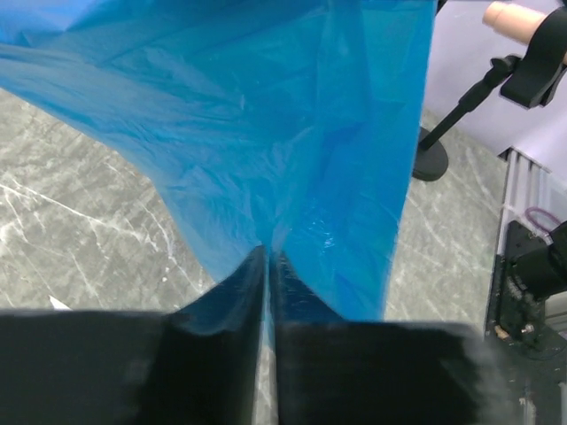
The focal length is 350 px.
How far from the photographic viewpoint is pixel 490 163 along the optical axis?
2.058 ft

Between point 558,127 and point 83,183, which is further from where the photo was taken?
point 558,127

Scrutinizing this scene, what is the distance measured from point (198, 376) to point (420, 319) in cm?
42.8

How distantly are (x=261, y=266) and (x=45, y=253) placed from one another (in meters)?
0.295

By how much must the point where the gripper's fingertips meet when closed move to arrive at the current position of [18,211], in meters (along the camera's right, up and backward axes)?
(-0.249, 0.021, -0.182)

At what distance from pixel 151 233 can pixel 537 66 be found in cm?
46.0

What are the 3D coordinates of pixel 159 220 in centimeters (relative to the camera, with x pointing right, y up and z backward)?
(-13.3, -0.6, -37.3)

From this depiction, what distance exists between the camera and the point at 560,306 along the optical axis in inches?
18.75

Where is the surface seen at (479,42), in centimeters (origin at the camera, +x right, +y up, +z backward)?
(32.7, 28.5, -56.9)

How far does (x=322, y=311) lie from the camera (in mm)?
83

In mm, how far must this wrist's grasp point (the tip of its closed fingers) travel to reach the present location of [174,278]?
230

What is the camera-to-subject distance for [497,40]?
1.826 ft

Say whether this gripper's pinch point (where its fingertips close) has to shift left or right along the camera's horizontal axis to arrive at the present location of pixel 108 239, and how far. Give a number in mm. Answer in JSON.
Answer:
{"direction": "left", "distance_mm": 169}

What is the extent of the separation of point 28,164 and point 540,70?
560mm

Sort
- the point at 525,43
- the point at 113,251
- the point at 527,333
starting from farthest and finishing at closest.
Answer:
the point at 527,333
the point at 525,43
the point at 113,251

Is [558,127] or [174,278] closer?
[174,278]

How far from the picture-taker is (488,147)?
0.685 metres

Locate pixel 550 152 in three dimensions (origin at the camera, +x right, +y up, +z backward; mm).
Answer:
(505, 117, -645)

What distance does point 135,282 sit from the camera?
33.6 centimetres

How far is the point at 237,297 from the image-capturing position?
91mm

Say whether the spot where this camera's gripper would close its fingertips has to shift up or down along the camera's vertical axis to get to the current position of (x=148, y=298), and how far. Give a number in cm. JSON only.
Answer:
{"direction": "down", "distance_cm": 6.3}

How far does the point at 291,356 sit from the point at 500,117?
75.6 cm

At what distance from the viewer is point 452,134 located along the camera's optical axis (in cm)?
63.3

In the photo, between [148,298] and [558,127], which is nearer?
[148,298]

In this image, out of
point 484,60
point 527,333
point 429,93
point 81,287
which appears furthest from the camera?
point 429,93

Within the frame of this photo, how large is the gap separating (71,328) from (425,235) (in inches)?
19.99

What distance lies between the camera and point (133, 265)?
0.342 meters
